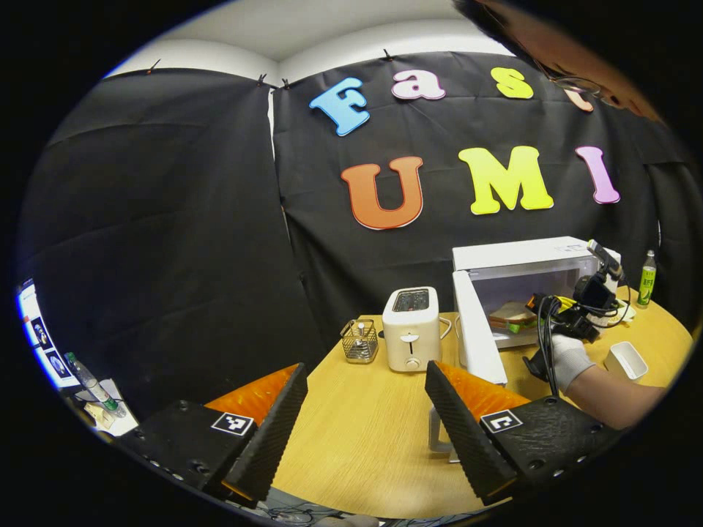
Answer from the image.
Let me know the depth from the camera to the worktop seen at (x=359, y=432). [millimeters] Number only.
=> 308
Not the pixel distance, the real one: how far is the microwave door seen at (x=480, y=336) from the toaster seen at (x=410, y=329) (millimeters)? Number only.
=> 245
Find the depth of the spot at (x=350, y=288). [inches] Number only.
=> 35.6
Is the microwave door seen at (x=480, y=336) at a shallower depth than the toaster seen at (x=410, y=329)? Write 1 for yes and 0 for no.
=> 1
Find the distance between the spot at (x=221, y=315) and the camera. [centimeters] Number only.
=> 66.6
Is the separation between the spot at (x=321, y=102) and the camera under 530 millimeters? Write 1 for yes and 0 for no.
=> 0
